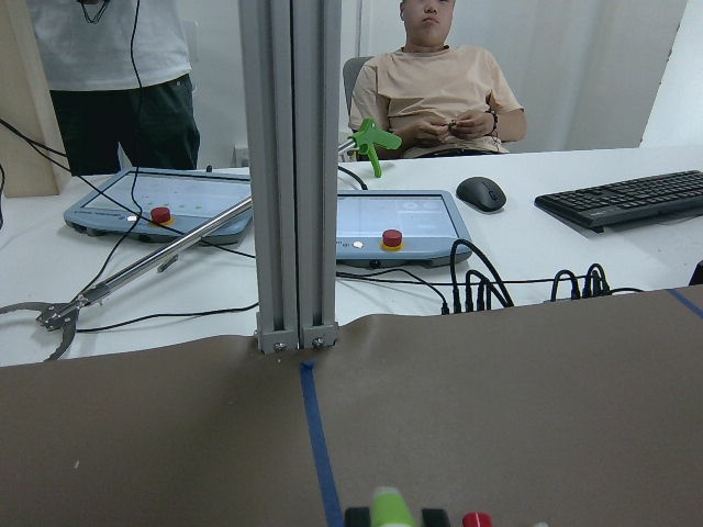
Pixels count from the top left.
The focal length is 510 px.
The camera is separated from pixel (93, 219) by 804 mm.
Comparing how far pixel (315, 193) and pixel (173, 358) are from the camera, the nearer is pixel (315, 193).
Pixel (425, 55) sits 1703 mm from the camera.
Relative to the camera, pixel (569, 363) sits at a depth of 439 mm.
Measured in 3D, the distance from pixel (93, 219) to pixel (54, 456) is 545 mm.
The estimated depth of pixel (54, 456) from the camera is 342 mm.
